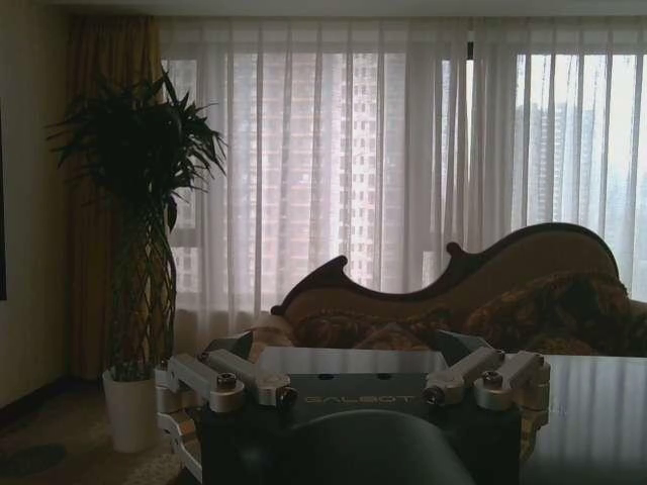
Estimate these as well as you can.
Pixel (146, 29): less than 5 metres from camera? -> yes
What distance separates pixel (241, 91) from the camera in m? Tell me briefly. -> That's 2.50 metres.
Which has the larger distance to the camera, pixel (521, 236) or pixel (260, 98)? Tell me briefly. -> Pixel (260, 98) is the more distant one.
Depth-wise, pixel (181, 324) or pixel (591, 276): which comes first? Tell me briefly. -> The nearer one is pixel (591, 276).
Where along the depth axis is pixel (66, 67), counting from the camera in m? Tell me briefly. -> Approximately 2.36 metres.
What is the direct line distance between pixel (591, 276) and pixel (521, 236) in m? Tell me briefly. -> roughly 0.35 metres
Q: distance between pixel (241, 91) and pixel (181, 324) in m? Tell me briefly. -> The distance is about 1.55 metres.
